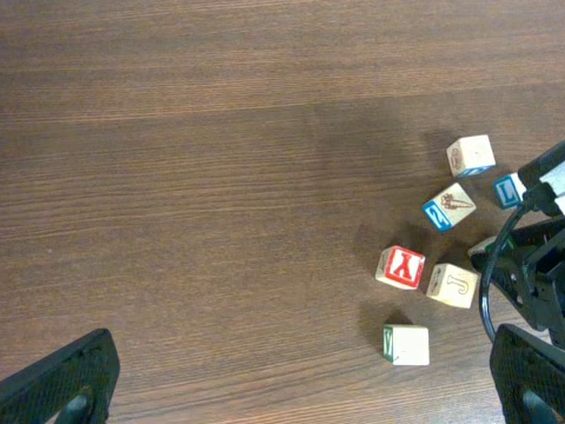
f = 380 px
Operator: Putting the blue-marked cube @ (x=509, y=186) and the red-lettered cube @ (x=401, y=263) in a lunchbox without changing their sideways order in the image, on which side does the blue-marked cube @ (x=509, y=186) end up: left or right?
Robot: Right
Operator: In this frame rotated by 180 degrees, is the pale cube @ (x=406, y=337) to the left or right of the blue-marked cube @ (x=509, y=186)?
Robot: Right
Operator: Cropping away the upper part of the picture bit by bit, which of the red-lettered cube @ (x=401, y=263) or the pale cube @ (x=406, y=337) is the last to remain?
Robot: The pale cube
Operator: If a marble started at the pale cube @ (x=406, y=337) and rolled straight toward the right edge of the photo, would it cross the photo's centre line?
Robot: No
